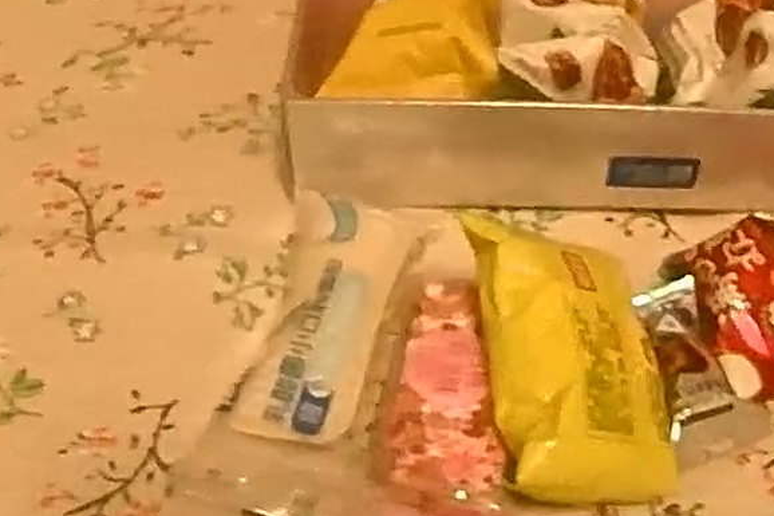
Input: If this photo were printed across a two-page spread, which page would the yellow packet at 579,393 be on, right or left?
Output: right
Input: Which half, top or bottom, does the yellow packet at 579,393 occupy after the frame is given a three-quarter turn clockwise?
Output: top
